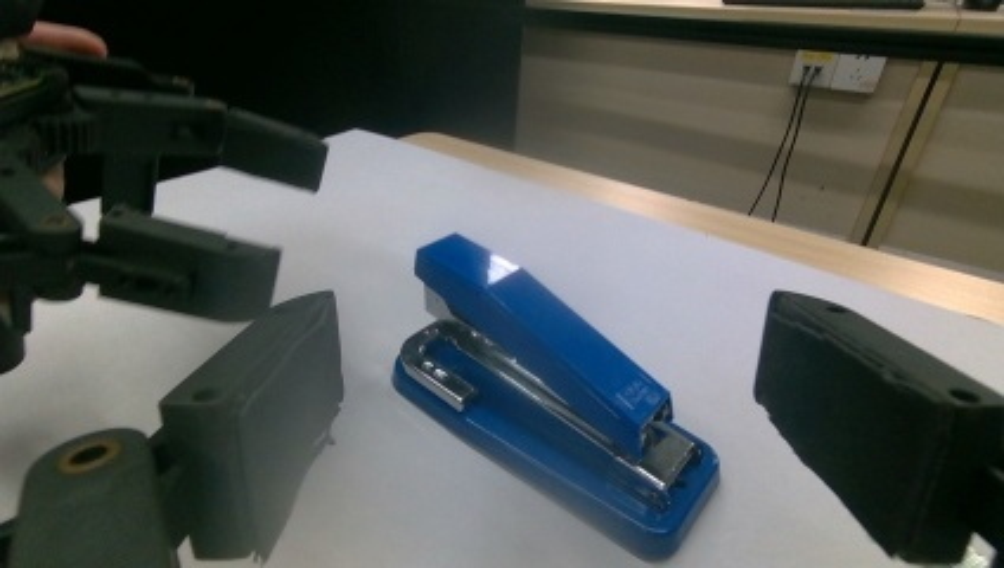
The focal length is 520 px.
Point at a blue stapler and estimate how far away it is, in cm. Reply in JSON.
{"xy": [510, 370], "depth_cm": 19.7}
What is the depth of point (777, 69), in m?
1.197
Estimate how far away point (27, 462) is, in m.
0.193
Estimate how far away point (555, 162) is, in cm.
164.7
